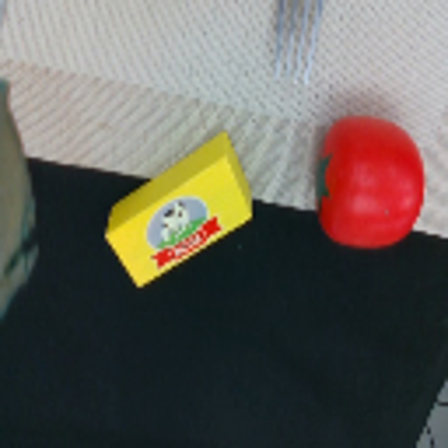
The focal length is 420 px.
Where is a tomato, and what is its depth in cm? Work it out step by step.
Position in the image: (372, 176)
Opposite edges: (320, 182), (421, 182)
Apparent size = 421 − 320 = 101 px
Real size ≈ 5.1 cm
Depth = focal length × real size / apparent size = 420 × 5.1 / 101 = 21.2 cm
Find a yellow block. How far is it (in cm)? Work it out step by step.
Position in the image: (204, 197)
Opposite edges: (118, 250), (239, 174)
Apparent size = √((239 − 118)² + (250 − 174)²) = 143 px
Real size ≈ 8.2 cm
Depth = focal length × real size / apparent size = 420 × 8.2 / 143 = 24.1 cm
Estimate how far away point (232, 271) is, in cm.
28.9
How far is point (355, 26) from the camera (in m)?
0.221
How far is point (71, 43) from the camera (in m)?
0.222
